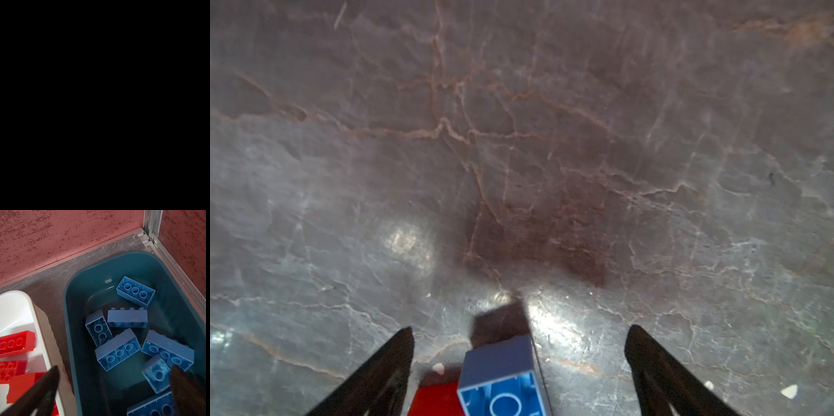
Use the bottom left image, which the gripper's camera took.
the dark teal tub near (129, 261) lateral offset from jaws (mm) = right by 32
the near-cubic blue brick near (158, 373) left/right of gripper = right
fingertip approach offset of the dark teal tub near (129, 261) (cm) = 16
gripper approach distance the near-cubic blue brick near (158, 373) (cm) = 5
